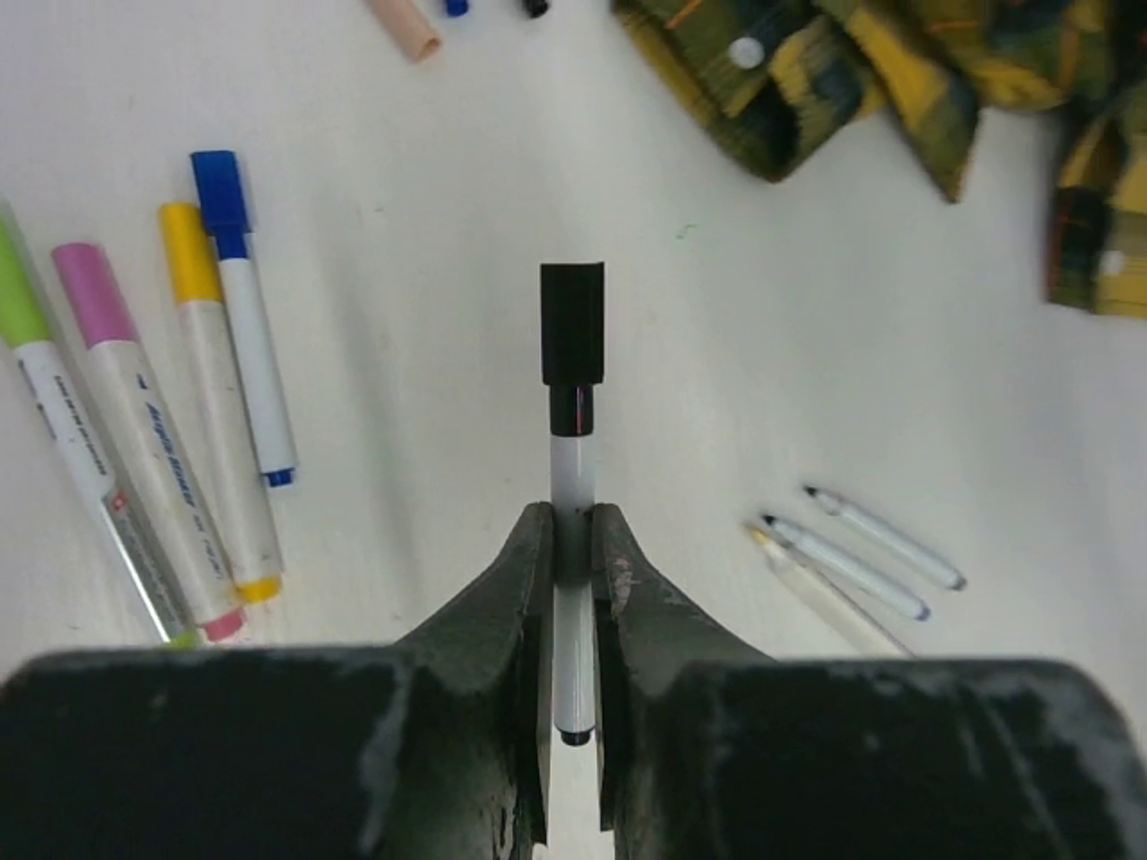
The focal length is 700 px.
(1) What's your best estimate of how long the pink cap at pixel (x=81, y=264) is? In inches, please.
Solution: I make the pink cap at pixel (x=81, y=264) about 1.1 inches.
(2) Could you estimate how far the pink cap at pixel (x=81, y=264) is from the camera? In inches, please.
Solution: 7.8 inches or so.
